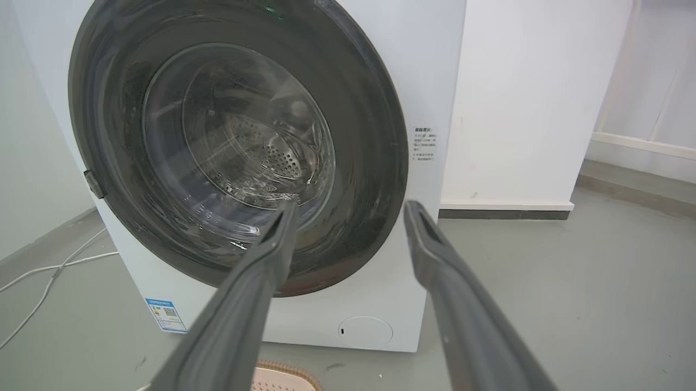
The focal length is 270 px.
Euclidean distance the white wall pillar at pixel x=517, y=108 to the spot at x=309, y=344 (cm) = 92
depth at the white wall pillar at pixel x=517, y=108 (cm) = 86
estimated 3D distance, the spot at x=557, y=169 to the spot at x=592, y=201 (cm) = 41
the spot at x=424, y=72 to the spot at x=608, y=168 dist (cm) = 148
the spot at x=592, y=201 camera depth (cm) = 114
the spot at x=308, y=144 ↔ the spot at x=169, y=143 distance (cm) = 23
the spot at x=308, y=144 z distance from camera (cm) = 43
